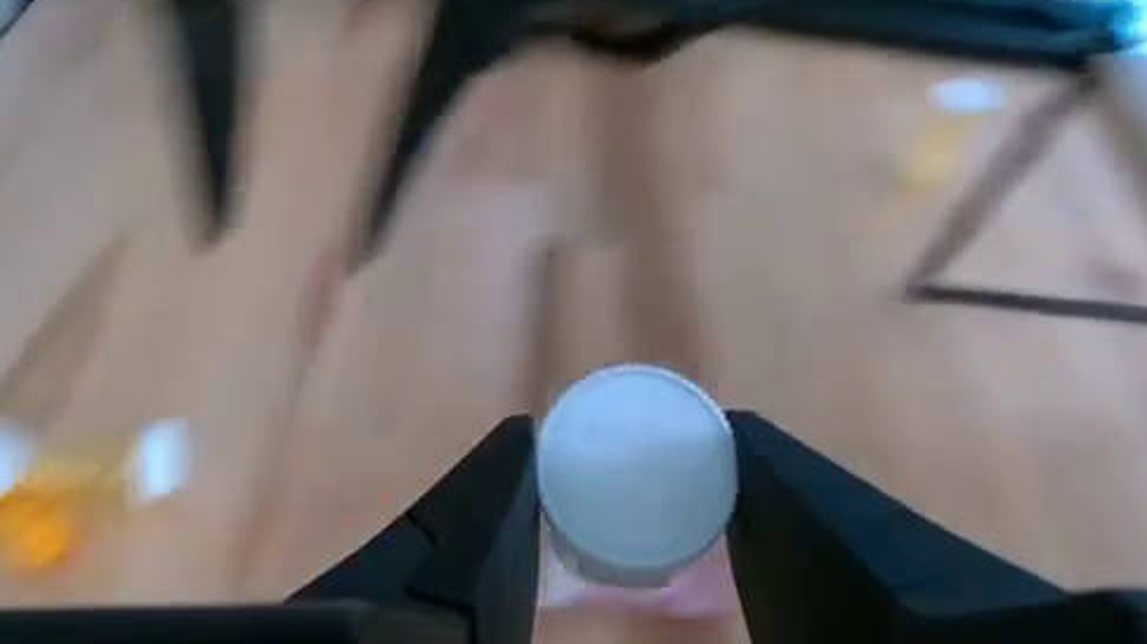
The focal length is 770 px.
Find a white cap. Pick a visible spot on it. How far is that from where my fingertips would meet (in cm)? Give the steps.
Where the fingertips would meet: pixel (636, 445), depth: about 10.9 cm
White cap: pixel (633, 435), depth: about 9.5 cm
Ahead = object depth - fingertip depth = 9.5 - 10.9 = -1.4 cm
Right of the fingertips: about -0.2 cm
Down from the fingertips: about -0.4 cm
Total distance = sqrt(ahead^2 + right^2 + down^2) = sqrt((-1.4)^2 + (-0.2)^2 + (-0.4)^2) = 1.5 cm
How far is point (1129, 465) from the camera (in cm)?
34.6
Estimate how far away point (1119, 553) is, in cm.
32.0
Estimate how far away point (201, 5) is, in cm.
18.4
